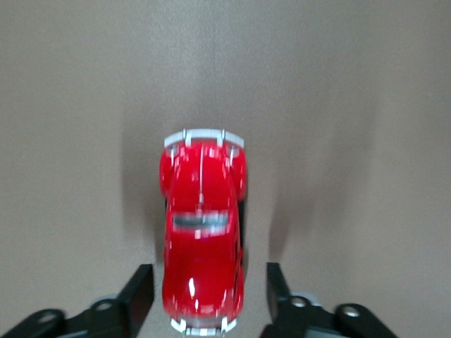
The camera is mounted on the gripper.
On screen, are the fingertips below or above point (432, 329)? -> Above.
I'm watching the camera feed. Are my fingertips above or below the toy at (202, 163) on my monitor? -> Below.
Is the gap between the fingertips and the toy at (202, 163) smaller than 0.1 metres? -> Yes.
